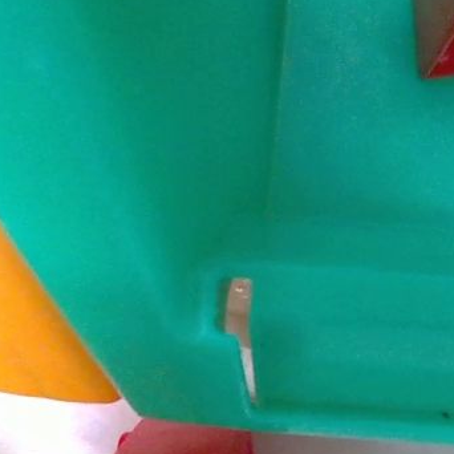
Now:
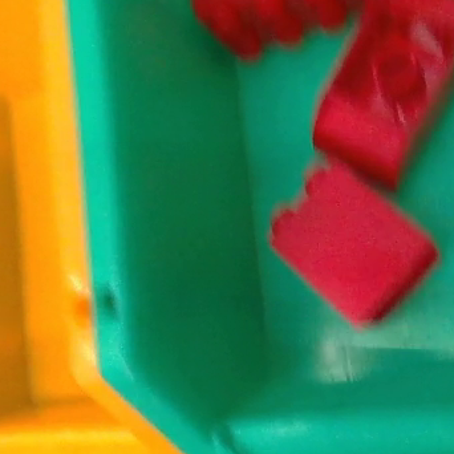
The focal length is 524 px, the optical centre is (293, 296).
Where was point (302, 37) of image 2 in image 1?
out of view
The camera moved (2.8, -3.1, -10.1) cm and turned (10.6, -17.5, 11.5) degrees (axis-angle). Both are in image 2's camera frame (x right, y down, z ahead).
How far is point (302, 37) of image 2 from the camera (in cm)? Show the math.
Same point in image 1: out of view, so can't triangulate
Estimated depth ≈ 18.6 cm
